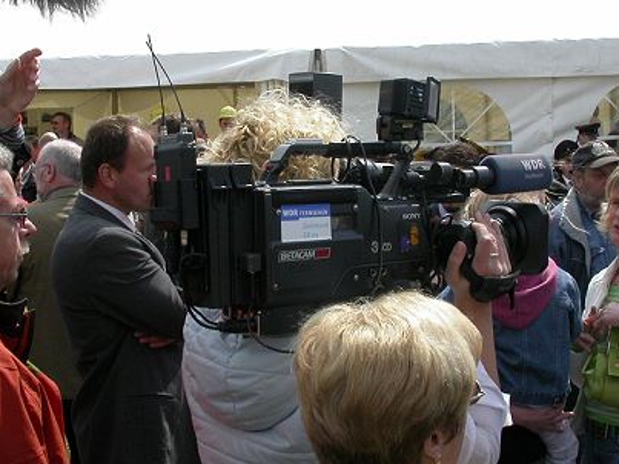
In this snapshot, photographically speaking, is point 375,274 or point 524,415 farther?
point 524,415

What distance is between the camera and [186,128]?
6.80 ft

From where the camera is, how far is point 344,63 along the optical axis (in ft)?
26.6

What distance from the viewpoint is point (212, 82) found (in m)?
8.24

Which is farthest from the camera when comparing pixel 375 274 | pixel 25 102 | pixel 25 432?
pixel 25 102

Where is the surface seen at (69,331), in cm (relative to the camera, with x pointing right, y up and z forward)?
(-69, -29, 274)

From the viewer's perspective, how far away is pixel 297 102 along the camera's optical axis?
2283 mm

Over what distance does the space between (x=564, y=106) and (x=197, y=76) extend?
319 cm

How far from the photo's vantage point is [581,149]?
463cm

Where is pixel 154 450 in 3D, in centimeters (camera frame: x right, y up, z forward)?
(-43, -60, 262)

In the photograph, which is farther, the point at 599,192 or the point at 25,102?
the point at 599,192

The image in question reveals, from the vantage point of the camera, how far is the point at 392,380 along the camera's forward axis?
136 centimetres

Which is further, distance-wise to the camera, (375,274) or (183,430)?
(183,430)

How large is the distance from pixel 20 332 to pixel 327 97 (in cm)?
97

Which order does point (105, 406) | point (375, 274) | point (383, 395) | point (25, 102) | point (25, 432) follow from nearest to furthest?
point (383, 395), point (25, 432), point (375, 274), point (105, 406), point (25, 102)

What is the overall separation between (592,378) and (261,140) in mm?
1512

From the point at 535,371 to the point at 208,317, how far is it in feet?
3.55

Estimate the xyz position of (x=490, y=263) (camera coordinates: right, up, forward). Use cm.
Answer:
(37, -6, 195)

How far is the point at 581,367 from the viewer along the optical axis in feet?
11.0

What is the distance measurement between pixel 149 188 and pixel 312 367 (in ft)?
5.20

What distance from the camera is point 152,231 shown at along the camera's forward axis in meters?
4.81

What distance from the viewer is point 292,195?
1.89 meters

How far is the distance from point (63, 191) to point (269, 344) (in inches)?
80.2
